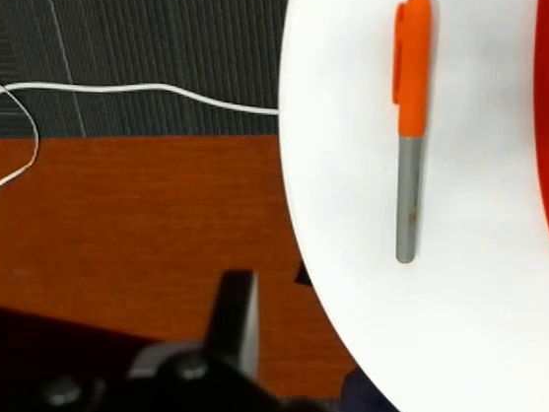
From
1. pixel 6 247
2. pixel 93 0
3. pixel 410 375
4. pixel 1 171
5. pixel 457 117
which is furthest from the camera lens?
pixel 6 247

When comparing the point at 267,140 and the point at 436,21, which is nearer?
the point at 436,21

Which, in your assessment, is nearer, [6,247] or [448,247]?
[448,247]

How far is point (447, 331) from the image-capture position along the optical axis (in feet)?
1.336

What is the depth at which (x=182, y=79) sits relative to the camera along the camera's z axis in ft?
3.695

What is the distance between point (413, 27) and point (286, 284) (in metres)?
1.054

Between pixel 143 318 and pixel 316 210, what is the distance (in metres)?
1.133

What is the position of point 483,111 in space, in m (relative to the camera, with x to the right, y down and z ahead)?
(0.098, -0.044, 0.333)

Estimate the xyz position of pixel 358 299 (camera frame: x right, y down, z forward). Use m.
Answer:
(0.047, 0.052, 0.403)

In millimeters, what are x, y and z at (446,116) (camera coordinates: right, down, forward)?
(81, -42, 337)

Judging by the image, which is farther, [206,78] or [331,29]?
[206,78]

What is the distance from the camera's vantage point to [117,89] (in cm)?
116.3

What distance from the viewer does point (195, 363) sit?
0.116m

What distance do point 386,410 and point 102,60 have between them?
731 mm

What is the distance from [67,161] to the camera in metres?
1.257

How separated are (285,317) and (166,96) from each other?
49.4 centimetres

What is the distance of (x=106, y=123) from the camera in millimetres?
1200

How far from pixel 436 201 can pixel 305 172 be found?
0.223 feet

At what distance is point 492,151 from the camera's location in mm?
343

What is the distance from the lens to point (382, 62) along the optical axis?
327 mm

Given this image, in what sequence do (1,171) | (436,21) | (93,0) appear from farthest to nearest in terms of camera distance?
(1,171), (93,0), (436,21)

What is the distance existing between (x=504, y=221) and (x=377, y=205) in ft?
0.212

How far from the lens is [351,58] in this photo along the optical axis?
329 mm
